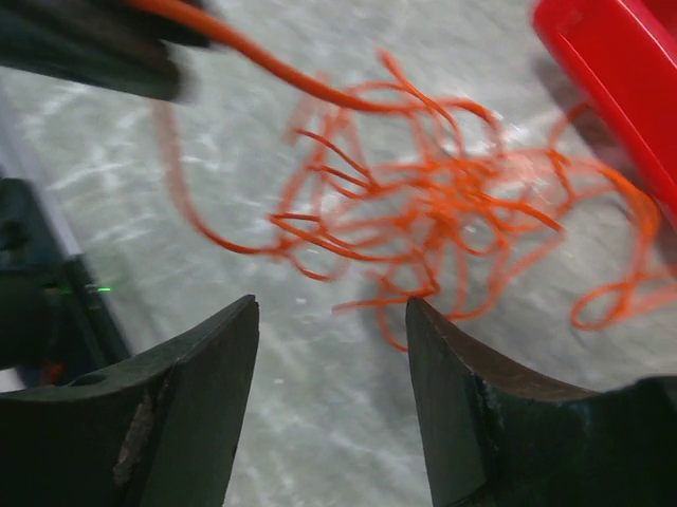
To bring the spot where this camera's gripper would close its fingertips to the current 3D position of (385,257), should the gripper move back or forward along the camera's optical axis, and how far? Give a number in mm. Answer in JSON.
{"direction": "forward", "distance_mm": 47}

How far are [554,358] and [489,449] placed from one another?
0.124 metres

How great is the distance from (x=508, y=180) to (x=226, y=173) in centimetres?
14.8

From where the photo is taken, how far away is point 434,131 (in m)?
0.188

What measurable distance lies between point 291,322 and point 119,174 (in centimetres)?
15.6

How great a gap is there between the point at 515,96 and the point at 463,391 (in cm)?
14.5

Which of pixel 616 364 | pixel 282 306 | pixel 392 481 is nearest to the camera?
pixel 616 364

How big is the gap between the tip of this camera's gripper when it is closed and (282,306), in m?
0.074

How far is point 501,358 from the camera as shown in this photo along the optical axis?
89 mm

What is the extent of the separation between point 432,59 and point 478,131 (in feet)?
0.134

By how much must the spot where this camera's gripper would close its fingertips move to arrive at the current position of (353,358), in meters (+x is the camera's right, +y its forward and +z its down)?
(0.009, 0.052, 0.033)

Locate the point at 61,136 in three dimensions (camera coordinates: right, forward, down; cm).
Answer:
(-20.1, 29.1, -8.1)

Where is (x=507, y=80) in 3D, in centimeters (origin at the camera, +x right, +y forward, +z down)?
(6.8, 17.6, -7.3)

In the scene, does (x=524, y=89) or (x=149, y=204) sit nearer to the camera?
(x=524, y=89)

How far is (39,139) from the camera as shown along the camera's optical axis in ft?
0.988

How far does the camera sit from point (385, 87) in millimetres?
197

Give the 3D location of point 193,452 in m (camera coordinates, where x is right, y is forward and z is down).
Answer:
(-0.032, 0.086, 0.042)

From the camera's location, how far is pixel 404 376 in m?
0.191

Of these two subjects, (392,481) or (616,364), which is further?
(392,481)

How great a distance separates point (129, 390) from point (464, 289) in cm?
14.5

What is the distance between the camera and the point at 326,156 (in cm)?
20.9

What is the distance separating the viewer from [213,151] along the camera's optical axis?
0.778 feet

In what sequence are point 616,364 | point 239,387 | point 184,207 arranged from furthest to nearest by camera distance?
1. point 184,207
2. point 616,364
3. point 239,387

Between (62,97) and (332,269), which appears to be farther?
(62,97)

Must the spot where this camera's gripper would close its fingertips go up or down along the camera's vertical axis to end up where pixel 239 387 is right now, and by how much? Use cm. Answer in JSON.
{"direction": "down", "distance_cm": 2.1}

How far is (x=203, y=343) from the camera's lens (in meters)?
0.095

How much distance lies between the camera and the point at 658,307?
154 millimetres
